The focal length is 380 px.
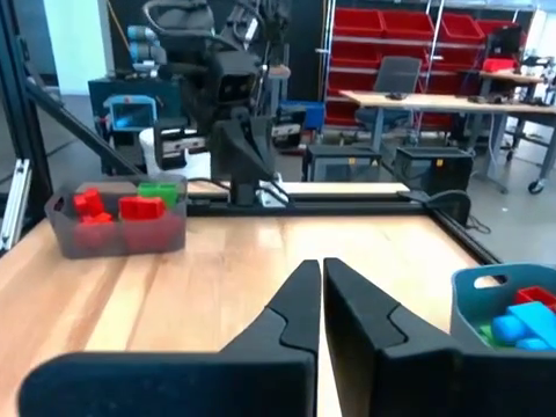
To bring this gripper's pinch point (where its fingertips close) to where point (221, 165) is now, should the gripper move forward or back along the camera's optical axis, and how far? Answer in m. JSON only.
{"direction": "forward", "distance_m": 0.311}

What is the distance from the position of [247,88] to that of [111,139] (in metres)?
2.619

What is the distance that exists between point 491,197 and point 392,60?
77.39 inches

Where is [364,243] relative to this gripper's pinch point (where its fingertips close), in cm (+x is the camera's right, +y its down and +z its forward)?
(13.4, 4.0, 52.3)

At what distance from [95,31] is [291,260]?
5.065 meters

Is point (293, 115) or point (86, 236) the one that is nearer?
point (293, 115)

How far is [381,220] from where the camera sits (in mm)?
724

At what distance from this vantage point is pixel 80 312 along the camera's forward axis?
0.447 metres

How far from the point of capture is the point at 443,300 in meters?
0.496

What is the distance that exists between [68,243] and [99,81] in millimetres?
2538

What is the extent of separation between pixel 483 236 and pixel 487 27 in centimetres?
322.0

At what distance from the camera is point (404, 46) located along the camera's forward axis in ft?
14.746

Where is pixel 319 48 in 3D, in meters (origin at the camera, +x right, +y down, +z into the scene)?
(0.491, -1.918, 4.476)

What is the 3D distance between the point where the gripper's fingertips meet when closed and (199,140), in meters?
0.339

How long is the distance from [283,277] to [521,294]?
290 mm

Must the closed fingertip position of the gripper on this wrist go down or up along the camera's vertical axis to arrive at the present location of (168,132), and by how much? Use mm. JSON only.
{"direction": "up", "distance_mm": 101}

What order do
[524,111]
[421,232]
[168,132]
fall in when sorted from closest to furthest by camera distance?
[168,132] → [421,232] → [524,111]

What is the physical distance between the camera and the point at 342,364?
0.079 meters

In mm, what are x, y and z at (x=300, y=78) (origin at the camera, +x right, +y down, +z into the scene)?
(277, -1597, 4597)

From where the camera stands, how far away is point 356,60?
452.4cm

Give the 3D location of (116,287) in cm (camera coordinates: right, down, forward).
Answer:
(-21.3, 10.5, 49.3)

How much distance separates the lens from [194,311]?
457 millimetres

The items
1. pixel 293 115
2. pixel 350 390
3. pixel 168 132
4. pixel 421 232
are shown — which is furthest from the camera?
pixel 421 232

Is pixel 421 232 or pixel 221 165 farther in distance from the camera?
pixel 421 232

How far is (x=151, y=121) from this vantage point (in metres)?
2.754

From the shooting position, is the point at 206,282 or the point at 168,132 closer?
the point at 168,132

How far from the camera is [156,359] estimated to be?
35 millimetres
